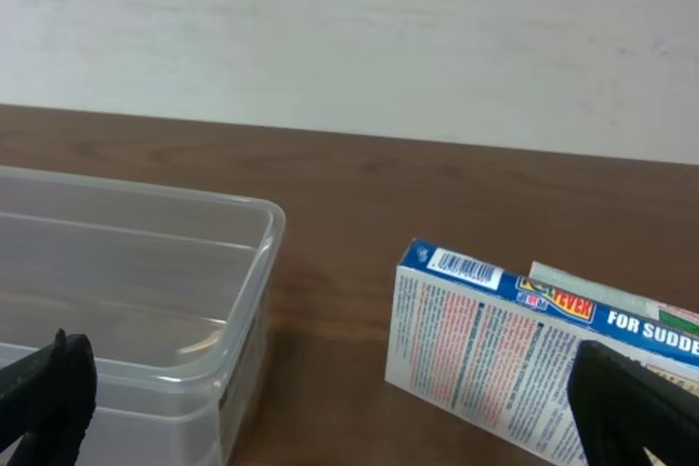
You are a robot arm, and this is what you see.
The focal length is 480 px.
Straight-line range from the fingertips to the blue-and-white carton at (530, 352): 16.2 cm.
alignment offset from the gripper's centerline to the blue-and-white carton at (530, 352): Right by 9.2 cm, down by 8.6 cm.
